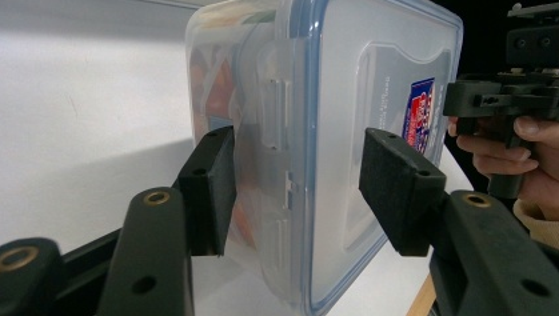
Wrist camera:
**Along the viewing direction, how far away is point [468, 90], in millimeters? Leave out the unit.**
197

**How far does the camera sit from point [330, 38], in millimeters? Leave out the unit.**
93

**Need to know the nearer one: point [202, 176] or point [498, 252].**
point [498, 252]

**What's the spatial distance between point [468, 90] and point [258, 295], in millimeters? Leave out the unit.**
191

